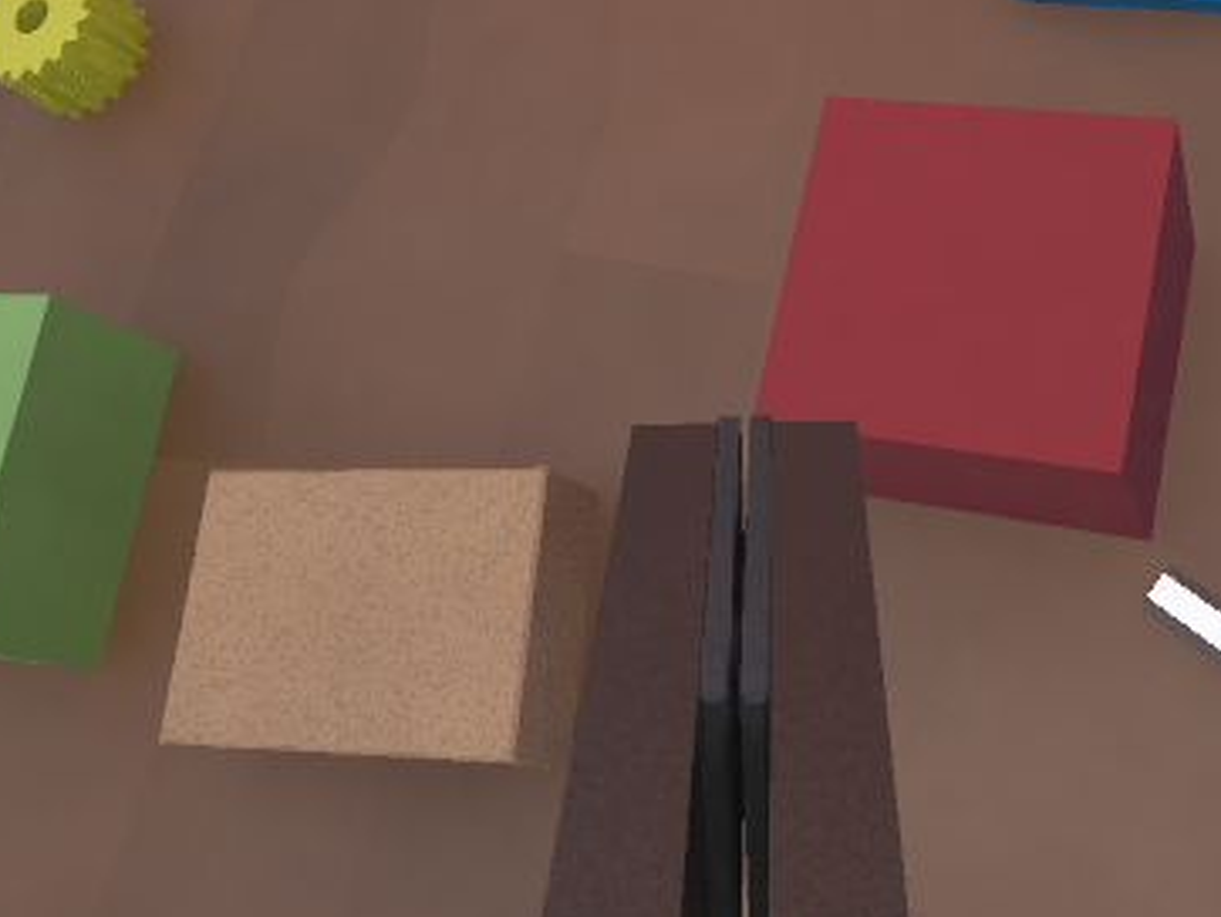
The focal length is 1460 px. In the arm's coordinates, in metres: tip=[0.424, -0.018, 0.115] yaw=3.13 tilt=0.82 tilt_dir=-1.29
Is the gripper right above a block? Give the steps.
Block: pixel (989, 305)
Where the gripper would land if lowered vertically: (1024, 691)
Offset right in the picture ~ 0.007 m (measured parallel to the ground, though from here the point appears left of the landing spot)
Offset up in the picture ~ 0.051 m
Picture right, in the arm's axes = (cos(yaw), sin(yaw)) = (cos(3.13), sin(3.13)) = (-1.000, 0.012)
Picture up, in the arm's axes = (-sin(yaw), cos(yaw)) = (-0.012, -1.000)
Move = offset right * picture right + offset up * picture up = 0.007 * (-1.000, 0.012) + 0.051 * (-0.012, -1.000) = (-0.008, -0.051) m
Goal = tip + move = (0.424, -0.018) + (-0.008, -0.051) = (0.416, -0.069) m
Distance to move = sqrt((-0.008)**2 + (-0.051)**2) = 0.052 m
Lined up (within 0.02 m)? 0.052 >= 0.02, so no
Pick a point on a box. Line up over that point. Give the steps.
Box: pixel (386, 615)
Where the gripper would land if lowered vertically: (1024, 691)
Offset right in the picture ~ -0.110 m
Offset up in the picture ~ 0.018 m
Picture right, in the arm's axes = (cos(yaw), sin(yaw)) = (cos(3.13), sin(3.13)) = (-1.000, 0.012)
Picture up, in the arm's axes = (-sin(yaw), cos(yaw)) = (-0.012, -1.000)
Move = offset right * picture right + offset up * picture up = -0.110 * (-1.000, 0.012) + 0.018 * (-0.012, -1.000) = (0.110, -0.019) m
Goal = tip + move = (0.424, -0.018) + (0.110, -0.019) = (0.534, -0.037) m
Distance to move = sqrt(0.110**2 + (-0.019)**2) = 0.112 m
Lined up already (within 0.02 m)? 0.112 >= 0.02, so no
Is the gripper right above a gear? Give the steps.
Gear: pixel (62, 35)
Where the gripper would land if lowered vertically: (1024, 691)
Offset right in the picture ~ -0.209 m
Offset up in the picture ~ 0.158 m
Picture right, in the arm's axes = (cos(yaw), sin(yaw)) = (cos(3.13), sin(3.13)) = (-1.000, 0.012)
Picture up, in the arm's axes = (-sin(yaw), cos(yaw)) = (-0.012, -1.000)
Move = offset right * picture right + offset up * picture up = -0.209 * (-1.000, 0.012) + 0.158 * (-0.012, -1.000) = (0.207, -0.161) m
Goal = tip + move = (0.424, -0.018) + (0.207, -0.161) = (0.631, -0.179) m
Distance to move = sqrt(0.207**2 + (-0.161)**2) = 0.262 m
Lined up (within 0.02 m)? 0.262 >= 0.02, so no
